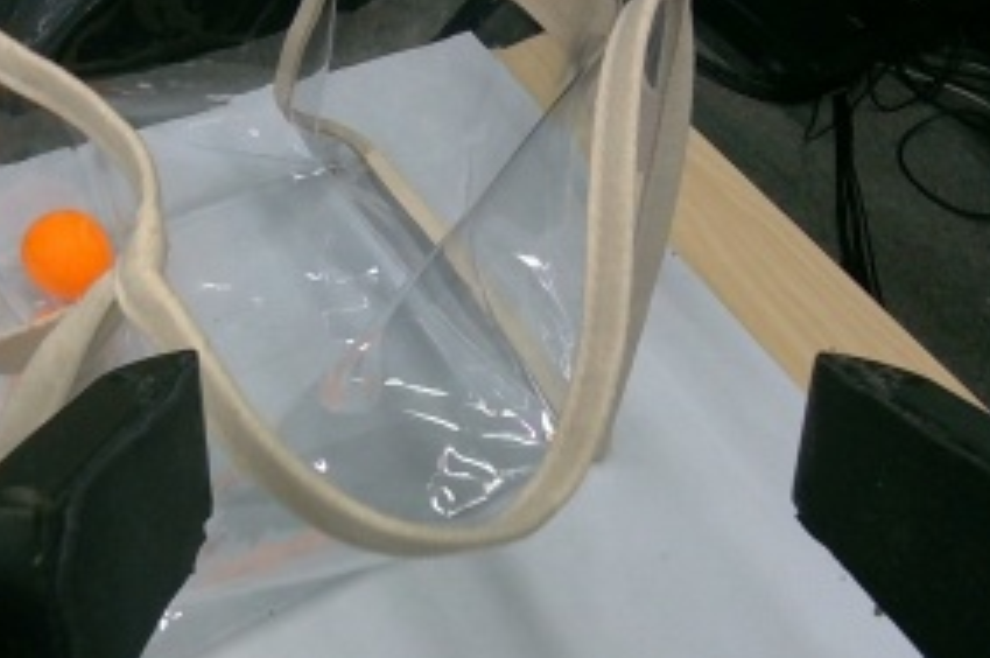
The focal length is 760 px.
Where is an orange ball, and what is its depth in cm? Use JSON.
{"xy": [68, 250], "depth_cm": 31.8}
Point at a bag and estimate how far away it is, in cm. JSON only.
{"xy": [383, 201], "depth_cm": 39.5}
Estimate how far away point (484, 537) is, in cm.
12.8
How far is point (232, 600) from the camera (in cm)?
28.0
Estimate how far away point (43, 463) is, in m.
0.069
